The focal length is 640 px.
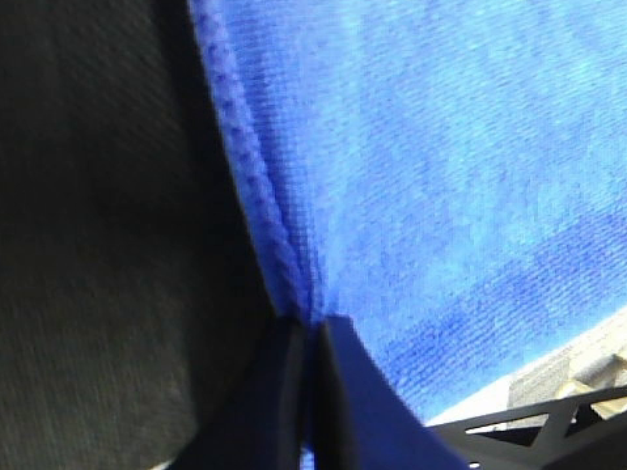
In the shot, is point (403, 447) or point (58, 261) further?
point (58, 261)

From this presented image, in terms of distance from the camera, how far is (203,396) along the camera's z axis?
0.150 metres

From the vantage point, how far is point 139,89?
11.9 cm

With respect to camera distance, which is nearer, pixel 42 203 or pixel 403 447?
pixel 403 447

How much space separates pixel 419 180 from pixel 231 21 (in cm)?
5.5

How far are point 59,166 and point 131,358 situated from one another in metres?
0.044

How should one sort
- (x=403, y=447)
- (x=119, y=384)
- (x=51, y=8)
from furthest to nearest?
(x=119, y=384), (x=51, y=8), (x=403, y=447)

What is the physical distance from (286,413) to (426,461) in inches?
0.78

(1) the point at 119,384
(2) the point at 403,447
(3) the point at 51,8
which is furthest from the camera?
(1) the point at 119,384

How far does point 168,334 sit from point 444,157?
74 millimetres

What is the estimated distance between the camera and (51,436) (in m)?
0.131

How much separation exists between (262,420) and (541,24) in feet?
0.422

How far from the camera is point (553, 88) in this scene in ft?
0.552

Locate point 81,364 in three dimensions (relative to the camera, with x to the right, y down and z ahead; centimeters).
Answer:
(-4.6, 2.5, 12.9)

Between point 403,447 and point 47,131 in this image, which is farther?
point 47,131

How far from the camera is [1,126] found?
10.7cm

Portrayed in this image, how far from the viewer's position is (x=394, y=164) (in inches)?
5.65

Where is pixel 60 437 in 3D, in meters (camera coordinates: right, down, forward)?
(-0.051, 0.040, 0.133)

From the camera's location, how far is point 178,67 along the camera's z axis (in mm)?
122

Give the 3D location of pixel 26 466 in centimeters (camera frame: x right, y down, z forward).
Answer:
(-5.6, 4.5, 13.0)

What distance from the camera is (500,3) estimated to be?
155 mm

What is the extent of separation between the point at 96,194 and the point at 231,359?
0.171 feet

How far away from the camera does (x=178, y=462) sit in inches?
2.93
